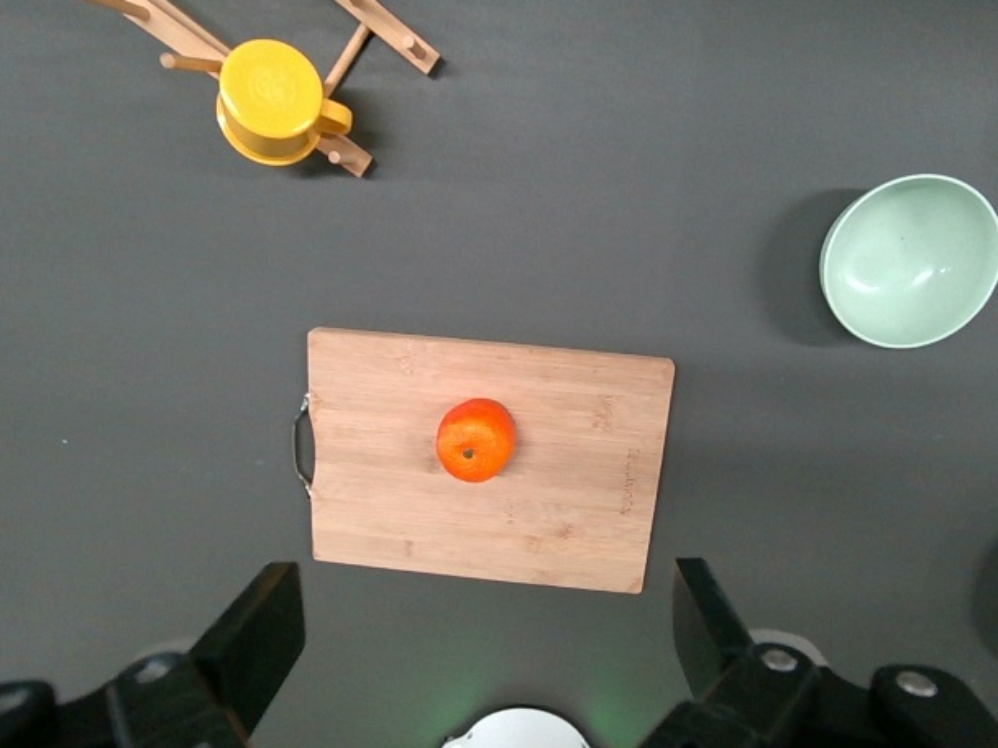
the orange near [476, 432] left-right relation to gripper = Left.
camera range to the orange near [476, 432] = 0.525 meters.
